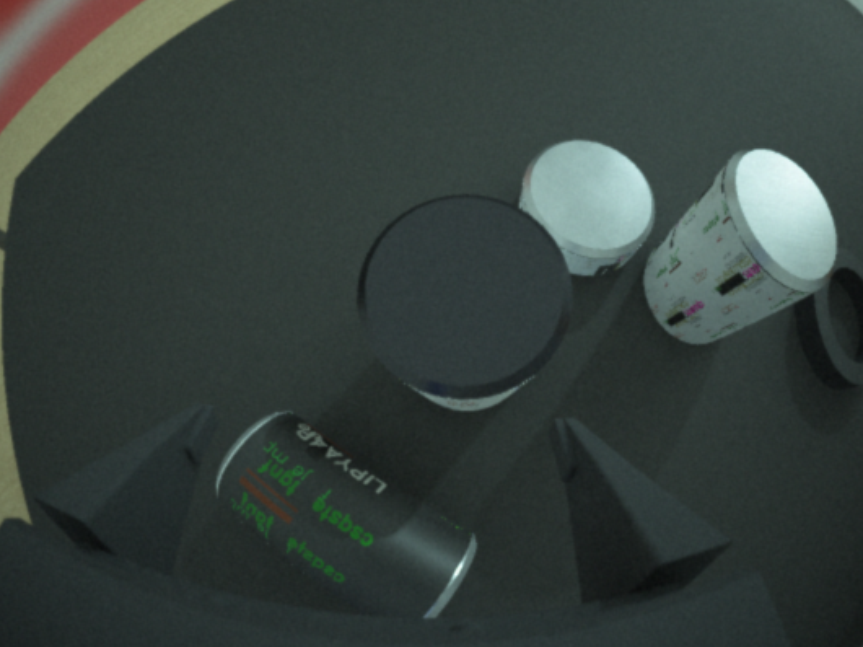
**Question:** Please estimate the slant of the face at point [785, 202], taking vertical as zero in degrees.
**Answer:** 90 degrees.

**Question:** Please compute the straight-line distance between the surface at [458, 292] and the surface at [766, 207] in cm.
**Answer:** 14 centimetres.

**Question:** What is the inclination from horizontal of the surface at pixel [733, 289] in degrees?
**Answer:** 90 degrees.

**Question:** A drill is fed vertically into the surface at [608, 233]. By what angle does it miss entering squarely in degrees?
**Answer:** 0 degrees.

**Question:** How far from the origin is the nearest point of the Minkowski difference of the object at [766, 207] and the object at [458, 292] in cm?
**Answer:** 8 centimetres.

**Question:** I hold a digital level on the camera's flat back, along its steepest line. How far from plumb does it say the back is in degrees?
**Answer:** 75 degrees.

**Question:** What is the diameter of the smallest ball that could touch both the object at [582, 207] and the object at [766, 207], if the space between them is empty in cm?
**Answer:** 1 centimetre.

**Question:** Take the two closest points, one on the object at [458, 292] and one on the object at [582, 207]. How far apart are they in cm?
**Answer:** 4 centimetres.

